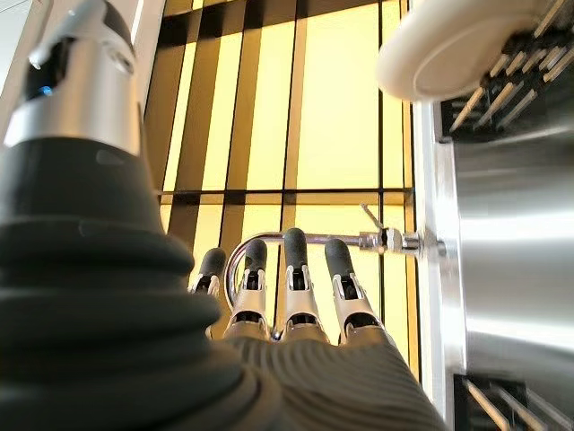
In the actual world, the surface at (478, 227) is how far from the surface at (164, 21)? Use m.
1.068 metres
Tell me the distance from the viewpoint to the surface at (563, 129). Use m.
0.394 metres
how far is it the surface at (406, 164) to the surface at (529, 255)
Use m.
0.292 metres
